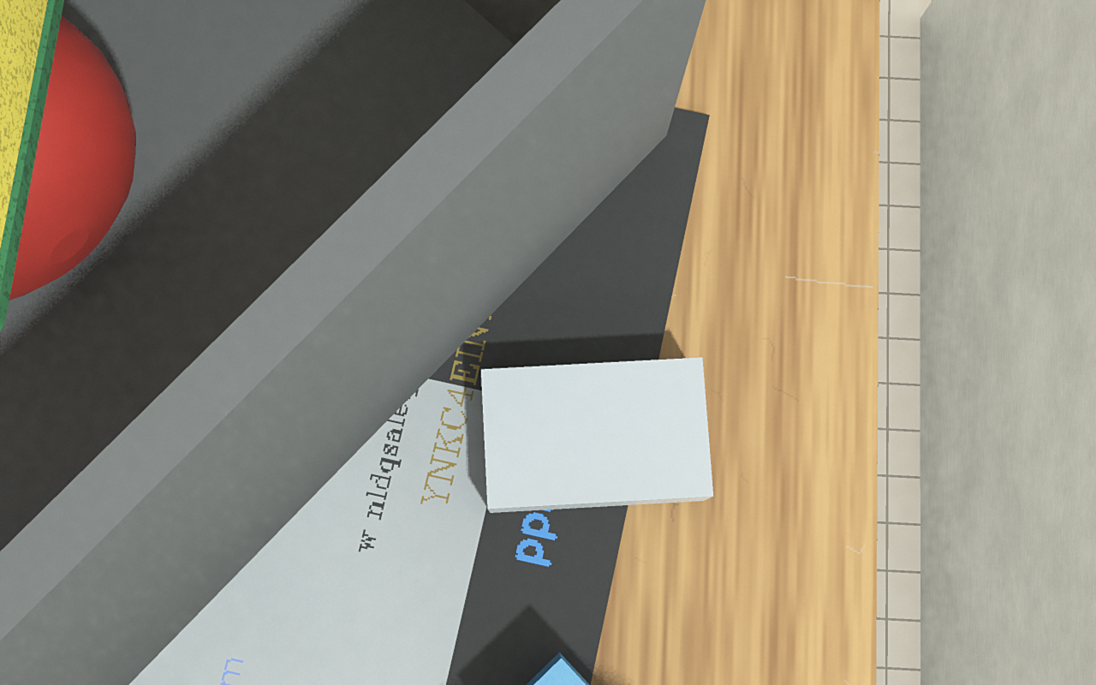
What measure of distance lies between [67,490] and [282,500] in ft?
0.31

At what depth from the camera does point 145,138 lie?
1.141 feet

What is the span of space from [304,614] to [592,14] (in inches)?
6.91

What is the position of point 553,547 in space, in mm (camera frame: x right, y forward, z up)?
(1, 332, -53)

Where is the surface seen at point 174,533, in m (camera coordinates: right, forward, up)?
(-0.072, 0.248, -0.037)

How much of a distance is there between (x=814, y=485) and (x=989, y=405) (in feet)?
2.19

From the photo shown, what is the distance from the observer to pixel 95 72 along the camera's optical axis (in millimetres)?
298

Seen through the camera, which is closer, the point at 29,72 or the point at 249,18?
the point at 29,72

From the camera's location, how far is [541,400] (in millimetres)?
320

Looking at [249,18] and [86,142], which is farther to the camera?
[249,18]

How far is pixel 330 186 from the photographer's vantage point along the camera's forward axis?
0.35 metres

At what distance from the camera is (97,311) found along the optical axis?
0.34m

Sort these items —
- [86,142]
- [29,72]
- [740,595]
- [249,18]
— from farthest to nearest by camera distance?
1. [249,18]
2. [740,595]
3. [86,142]
4. [29,72]

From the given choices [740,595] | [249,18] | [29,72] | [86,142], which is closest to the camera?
[29,72]

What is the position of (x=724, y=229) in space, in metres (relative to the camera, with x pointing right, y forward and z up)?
(0.048, 0.350, 0.031)

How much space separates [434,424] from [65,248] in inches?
3.96

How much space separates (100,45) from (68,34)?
5.8cm

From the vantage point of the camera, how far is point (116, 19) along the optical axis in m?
0.35

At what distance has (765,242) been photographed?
13.75 inches

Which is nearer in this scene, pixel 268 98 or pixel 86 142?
pixel 86 142

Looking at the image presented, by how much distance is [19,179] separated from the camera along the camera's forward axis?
9.79 inches

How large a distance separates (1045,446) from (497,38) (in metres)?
0.61

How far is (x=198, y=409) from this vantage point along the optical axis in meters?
0.22
